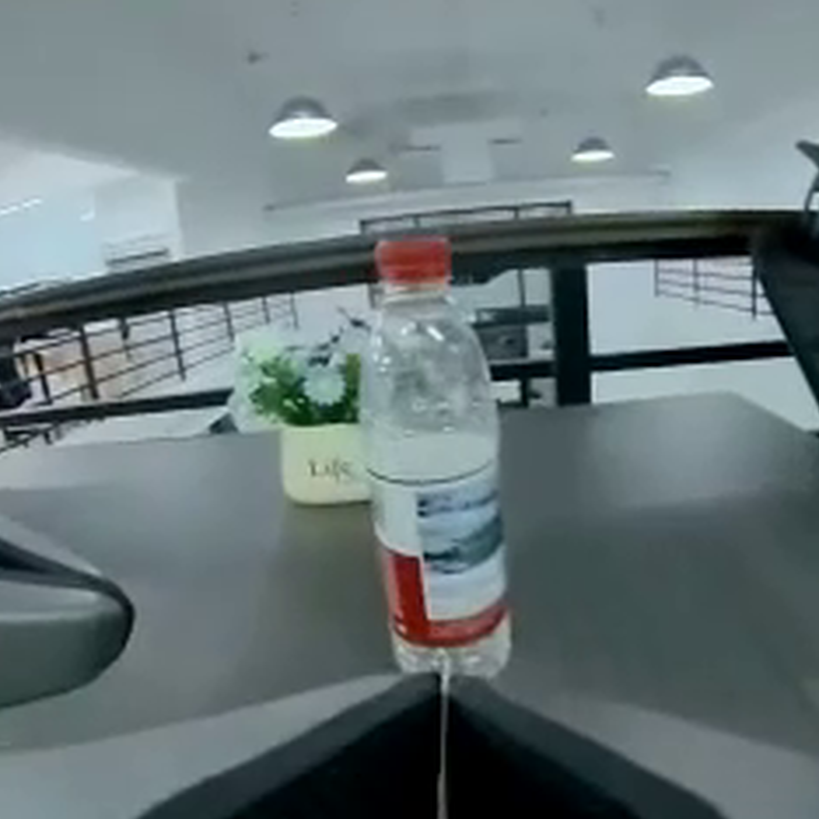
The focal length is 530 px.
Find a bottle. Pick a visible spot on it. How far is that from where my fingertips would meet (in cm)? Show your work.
Where the fingertips would meet: pixel (422, 657), depth: about 10.7 cm
Bottle: pixel (432, 456), depth: about 20.5 cm
Ahead = object depth - fingertip depth = 20.5 - 10.7 = 9.8 cm
Right of the fingertips: about -0.2 cm
Down from the fingertips: about -3.5 cm
Straight-line distance = sqrt(ahead^2 + right^2 + down^2) = sqrt(9.8^2 + (-0.2)^2 + (-3.5)^2) = 10.4 cm
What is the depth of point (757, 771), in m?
0.179
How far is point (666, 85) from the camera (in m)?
3.375
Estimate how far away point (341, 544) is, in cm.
40.6
